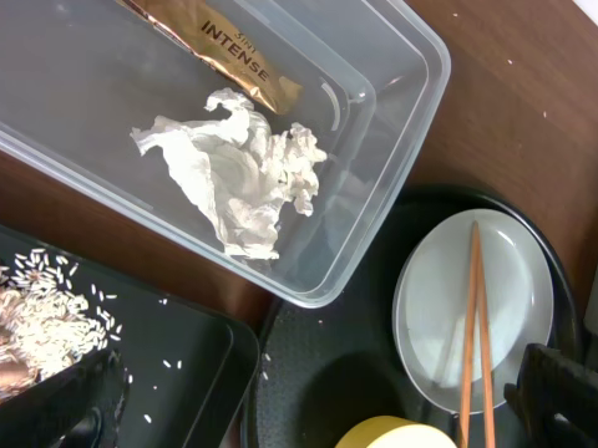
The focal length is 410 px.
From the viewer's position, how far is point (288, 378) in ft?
1.036

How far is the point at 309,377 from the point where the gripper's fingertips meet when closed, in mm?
244

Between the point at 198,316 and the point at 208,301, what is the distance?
0.013m

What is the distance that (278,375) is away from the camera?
1.027 ft

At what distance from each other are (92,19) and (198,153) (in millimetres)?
117

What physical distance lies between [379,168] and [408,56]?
3.21 inches

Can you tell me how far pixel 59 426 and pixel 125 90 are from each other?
25.0cm

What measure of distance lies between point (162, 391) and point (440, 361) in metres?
0.238

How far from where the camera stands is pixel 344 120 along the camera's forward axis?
1.093 feet

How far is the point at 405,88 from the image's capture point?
282mm

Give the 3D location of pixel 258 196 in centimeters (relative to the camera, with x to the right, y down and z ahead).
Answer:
(-2.6, -1.8, 27.0)

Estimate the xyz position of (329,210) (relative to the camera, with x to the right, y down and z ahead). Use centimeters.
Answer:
(2.4, -1.0, 30.6)

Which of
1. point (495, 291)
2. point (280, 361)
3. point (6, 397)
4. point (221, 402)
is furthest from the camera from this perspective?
point (495, 291)

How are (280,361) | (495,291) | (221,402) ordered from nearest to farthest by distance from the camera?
(221,402), (280,361), (495,291)

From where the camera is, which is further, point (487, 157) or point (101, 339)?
point (487, 157)

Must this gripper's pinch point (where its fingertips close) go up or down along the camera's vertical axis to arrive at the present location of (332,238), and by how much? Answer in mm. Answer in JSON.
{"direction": "up", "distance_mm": 25}

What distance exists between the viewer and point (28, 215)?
261 millimetres

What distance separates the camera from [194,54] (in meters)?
0.270

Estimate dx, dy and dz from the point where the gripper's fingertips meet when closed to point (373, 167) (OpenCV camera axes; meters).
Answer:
(0.044, -0.072, 0.173)

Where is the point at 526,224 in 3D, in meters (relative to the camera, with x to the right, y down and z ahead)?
(0.223, 0.001, 0.380)

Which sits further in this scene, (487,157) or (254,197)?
(487,157)

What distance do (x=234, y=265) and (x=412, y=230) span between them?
19.4 centimetres

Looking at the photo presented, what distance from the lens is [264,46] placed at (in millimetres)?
310

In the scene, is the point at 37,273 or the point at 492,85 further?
the point at 492,85

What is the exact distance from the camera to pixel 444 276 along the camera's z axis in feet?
1.199

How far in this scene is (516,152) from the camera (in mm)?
410

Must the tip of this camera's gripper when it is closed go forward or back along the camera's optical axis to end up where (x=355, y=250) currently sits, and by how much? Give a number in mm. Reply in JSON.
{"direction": "forward", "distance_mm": 131}
